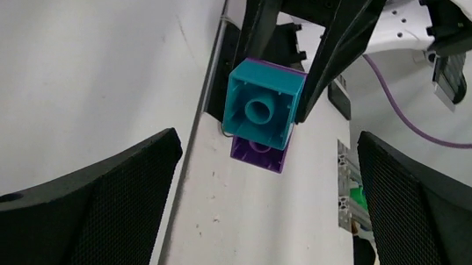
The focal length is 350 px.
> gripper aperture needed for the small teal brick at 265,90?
3.2 cm
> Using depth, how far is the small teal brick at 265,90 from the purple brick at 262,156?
4.9 cm
